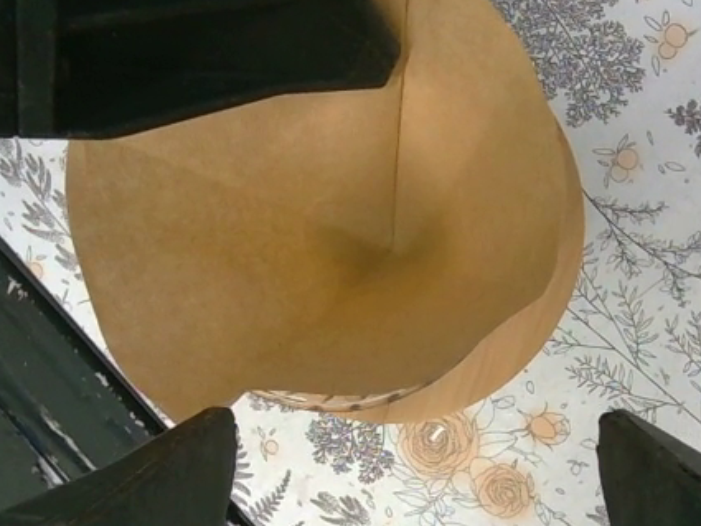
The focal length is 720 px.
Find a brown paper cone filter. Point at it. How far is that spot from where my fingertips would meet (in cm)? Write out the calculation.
Where the fingertips would meet: pixel (415, 421), depth ≈ 14.9 cm
Brown paper cone filter: pixel (317, 233), depth ≈ 20.1 cm
Forward = object depth - fingertip depth = 20.1 - 14.9 = 5.2 cm
Right of the fingertips ≈ -2.8 cm
Down from the fingertips ≈ -4.6 cm
Total distance = √(forward² + right² + down²) = √(5.2² + (-2.8)² + (-4.6)²) = 7.5 cm
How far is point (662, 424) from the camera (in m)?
0.339
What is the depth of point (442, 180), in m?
0.176
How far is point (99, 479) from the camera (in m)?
0.101
